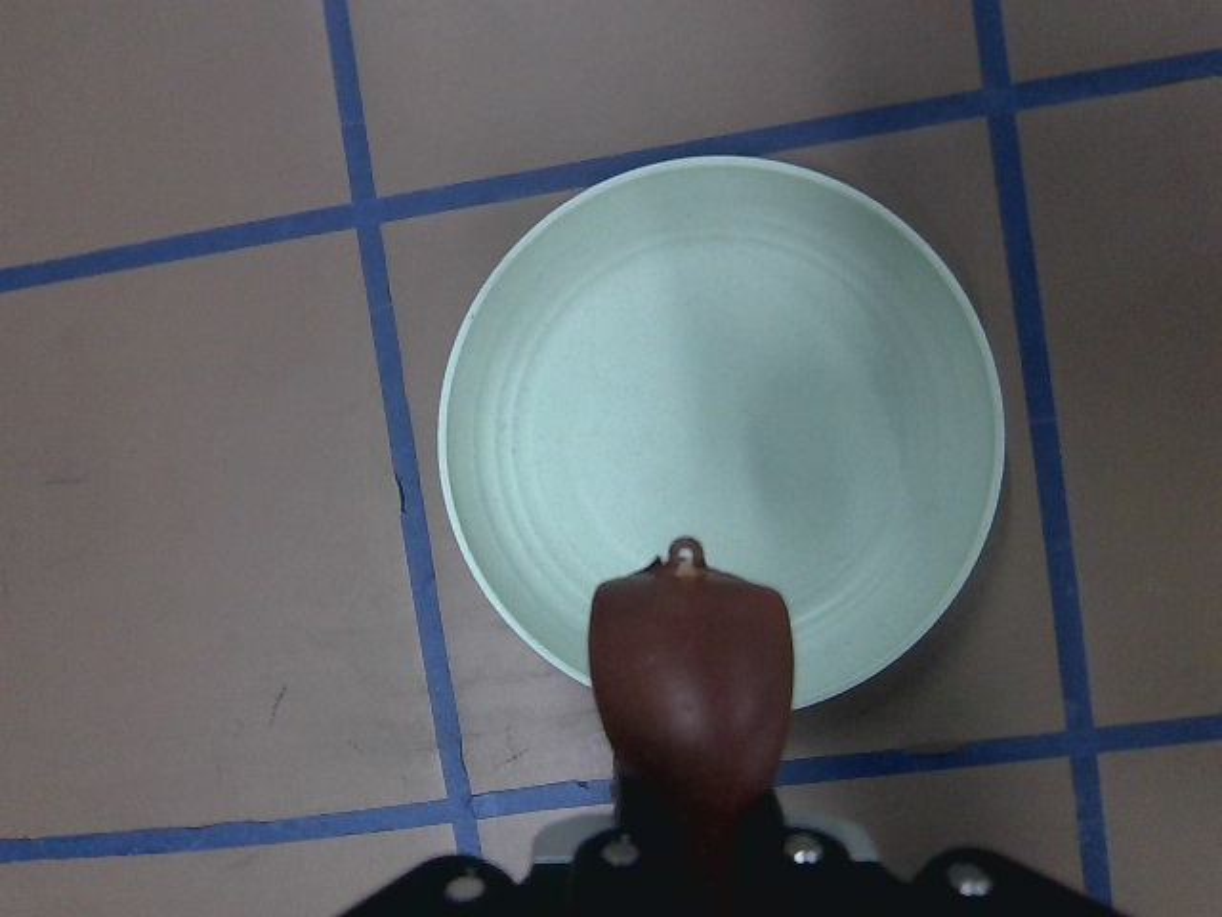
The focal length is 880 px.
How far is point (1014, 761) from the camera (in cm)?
33.5
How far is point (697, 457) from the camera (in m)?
0.338
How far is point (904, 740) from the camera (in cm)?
33.8
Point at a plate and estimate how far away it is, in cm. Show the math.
Location: (722, 352)
Edge pixels: (442, 395), (1003, 457)
Span in the image = √((1003 − 442)² + (457 − 395)²) = 564 px
Actual span ≈ 20.0 cm
Distance = focal length × actual span / span in the image = 880 × 20.0 / 564 = 31.2 cm
